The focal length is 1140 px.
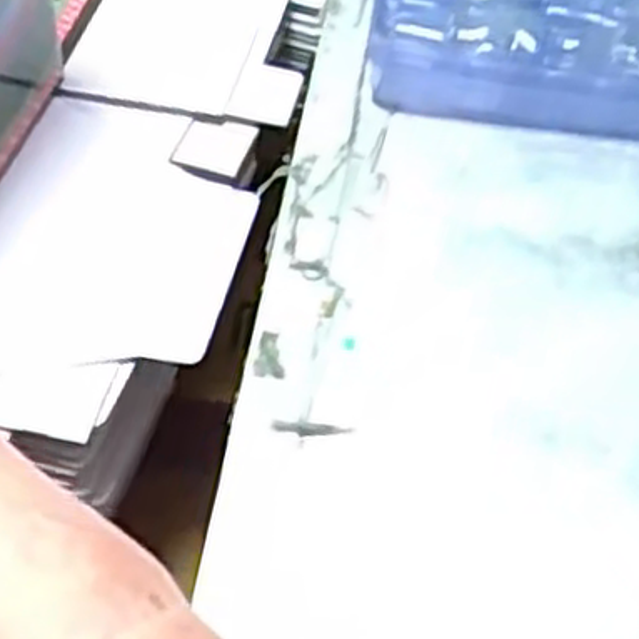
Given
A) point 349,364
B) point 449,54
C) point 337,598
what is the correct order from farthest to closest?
point 449,54, point 349,364, point 337,598

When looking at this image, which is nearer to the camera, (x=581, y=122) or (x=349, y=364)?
(x=349, y=364)

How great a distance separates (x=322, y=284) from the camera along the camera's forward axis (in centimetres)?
47.6

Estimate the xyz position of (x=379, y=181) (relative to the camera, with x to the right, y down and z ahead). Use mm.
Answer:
(27, -63, 519)

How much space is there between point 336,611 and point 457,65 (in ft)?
0.877

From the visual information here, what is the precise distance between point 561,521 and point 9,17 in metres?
0.345

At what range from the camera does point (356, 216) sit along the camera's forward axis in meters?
0.502

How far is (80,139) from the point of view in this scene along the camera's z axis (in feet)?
2.022

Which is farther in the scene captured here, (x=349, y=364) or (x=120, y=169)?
(x=120, y=169)

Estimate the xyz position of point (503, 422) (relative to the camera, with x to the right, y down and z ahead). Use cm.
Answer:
(7.0, 3.9, 43.0)

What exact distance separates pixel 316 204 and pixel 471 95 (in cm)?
9.6

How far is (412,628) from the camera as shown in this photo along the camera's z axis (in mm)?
383

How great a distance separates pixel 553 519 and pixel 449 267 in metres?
0.122

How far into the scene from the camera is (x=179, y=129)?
60.9 cm

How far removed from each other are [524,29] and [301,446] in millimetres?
252

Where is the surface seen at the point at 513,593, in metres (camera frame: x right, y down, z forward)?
(0.067, 0.094, 0.390)

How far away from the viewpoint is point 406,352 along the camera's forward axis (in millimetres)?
451

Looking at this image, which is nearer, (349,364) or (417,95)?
(349,364)

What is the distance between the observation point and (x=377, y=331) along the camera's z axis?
0.460m

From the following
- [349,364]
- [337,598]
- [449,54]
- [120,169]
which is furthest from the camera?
[120,169]

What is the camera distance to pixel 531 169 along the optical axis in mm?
517

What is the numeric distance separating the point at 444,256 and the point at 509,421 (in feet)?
0.283

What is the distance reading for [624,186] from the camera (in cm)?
50.8
